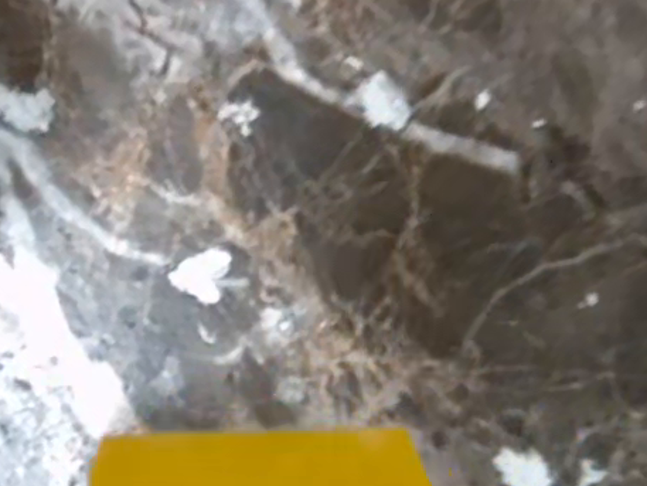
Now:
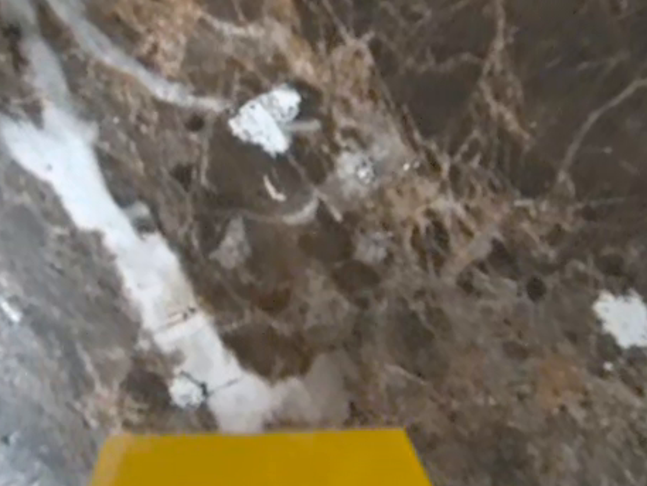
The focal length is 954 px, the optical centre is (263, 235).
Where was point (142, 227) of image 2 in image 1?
[93, 355]
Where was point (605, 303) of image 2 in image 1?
[505, 458]
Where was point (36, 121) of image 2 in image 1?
[9, 262]
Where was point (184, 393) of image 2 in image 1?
out of view
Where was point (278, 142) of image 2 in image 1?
[210, 294]
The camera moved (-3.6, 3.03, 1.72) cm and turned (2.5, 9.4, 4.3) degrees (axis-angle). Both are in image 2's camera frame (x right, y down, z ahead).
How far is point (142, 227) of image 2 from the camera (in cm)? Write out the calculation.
Match in image 1: (93, 355)
Lens distortion: small, but non-square pixels can throw off triangulation
Depth ≈ 13.8 cm
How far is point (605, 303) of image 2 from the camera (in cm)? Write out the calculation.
Match in image 1: (505, 458)
Lens distortion: small, but non-square pixels can throw off triangulation
Depth ≈ 14.8 cm
